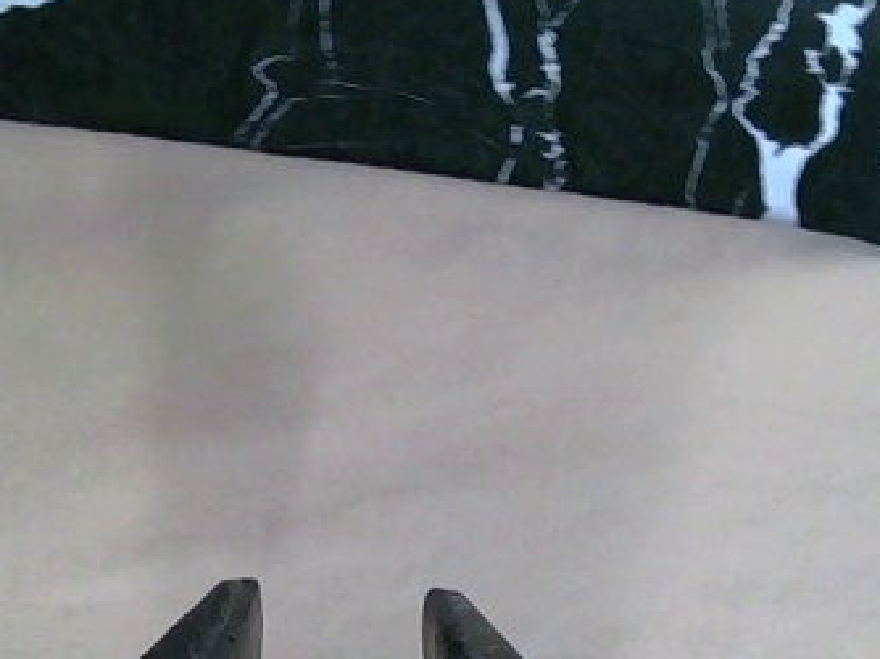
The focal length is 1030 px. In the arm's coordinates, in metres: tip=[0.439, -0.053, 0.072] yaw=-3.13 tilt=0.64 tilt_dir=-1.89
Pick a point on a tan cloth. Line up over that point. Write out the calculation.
Tan cloth: at (833, 510)
Going straight down, the gripper lands at: (271, 498)
Offset right in the image: about 0.131 m
Offset up in the image: about -0.010 m
Image right, in the arm's axes = (cos(yaw), sin(yaw)) = (cos(-3.13), sin(-3.13)) = (-1.000, -0.012)
Image up, in the arm's axes = (-sin(yaw), cos(yaw)) = (0.012, -1.000)
Move = offset right * image right + offset up * image up = 0.131 * (-1.000, -0.012) + (-0.010) * (0.012, -1.000) = (-0.131, 0.008) m
Target = tip + move = (0.439, -0.053) + (-0.131, 0.008) = (0.308, -0.045) m
Distance to move = sqrt((-0.131)^2 + 0.008^2) = 0.131 m
Lined up already (within 0.02 m)? 0.131 >= 0.02, so no
